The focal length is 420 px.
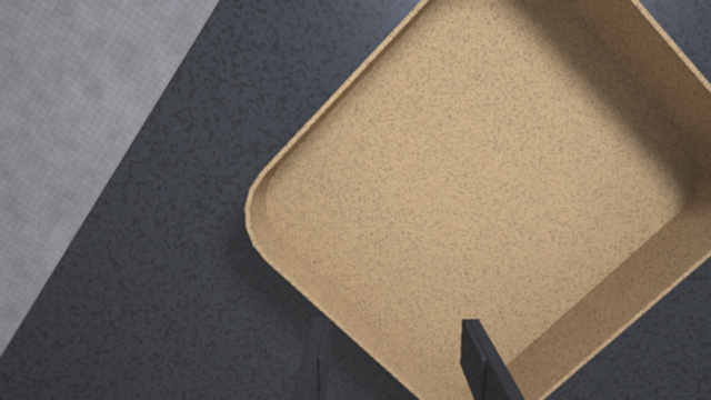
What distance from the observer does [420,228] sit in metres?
0.25

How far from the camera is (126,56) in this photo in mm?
1040

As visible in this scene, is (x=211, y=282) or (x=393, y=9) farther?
(x=211, y=282)

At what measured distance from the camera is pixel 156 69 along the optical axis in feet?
3.43

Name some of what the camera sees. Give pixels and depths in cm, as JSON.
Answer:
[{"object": "tray", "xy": [497, 188], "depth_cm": 24.7}]

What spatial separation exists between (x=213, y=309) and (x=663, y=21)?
0.31m

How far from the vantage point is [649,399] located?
274 mm

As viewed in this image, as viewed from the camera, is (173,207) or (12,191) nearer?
(173,207)

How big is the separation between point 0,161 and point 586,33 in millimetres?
1342

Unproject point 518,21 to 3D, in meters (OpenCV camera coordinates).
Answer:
(0.089, -0.097, 0.231)

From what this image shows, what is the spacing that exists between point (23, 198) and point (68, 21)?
0.47m

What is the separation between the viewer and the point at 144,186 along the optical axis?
0.25 m

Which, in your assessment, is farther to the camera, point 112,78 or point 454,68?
point 112,78

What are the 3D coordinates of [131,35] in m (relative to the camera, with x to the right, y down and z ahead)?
(-0.545, -0.402, 1.031)

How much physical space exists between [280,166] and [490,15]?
14.3 cm

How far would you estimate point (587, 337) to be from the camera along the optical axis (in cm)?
23.4

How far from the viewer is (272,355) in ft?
0.88

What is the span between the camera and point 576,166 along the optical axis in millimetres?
245
